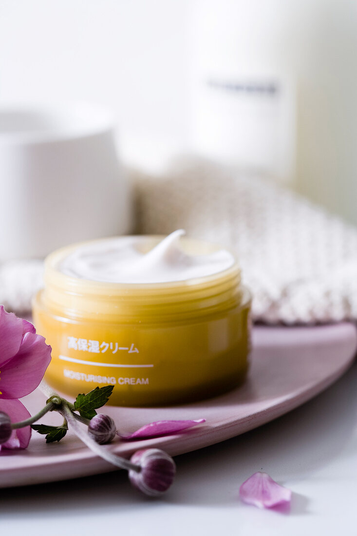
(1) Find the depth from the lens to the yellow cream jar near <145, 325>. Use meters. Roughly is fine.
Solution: I'd estimate 0.31 m.
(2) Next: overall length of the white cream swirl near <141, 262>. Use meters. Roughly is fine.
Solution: close to 0.05 m
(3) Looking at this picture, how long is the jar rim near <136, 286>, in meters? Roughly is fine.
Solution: Roughly 0.06 m at its longest.
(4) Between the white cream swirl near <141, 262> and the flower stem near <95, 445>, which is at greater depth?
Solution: Probably the white cream swirl.
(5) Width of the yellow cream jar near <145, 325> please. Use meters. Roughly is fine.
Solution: Maybe 0.06 m.
